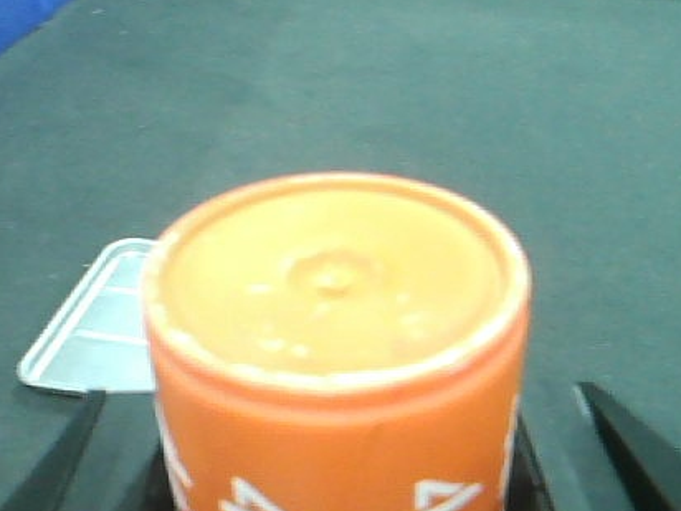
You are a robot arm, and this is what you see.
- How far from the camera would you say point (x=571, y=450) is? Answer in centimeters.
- 10 centimeters
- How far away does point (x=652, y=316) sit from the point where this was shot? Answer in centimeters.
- 53 centimeters
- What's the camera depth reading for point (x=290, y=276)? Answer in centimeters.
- 9 centimeters
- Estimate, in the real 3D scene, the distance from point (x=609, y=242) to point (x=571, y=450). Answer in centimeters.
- 53 centimeters
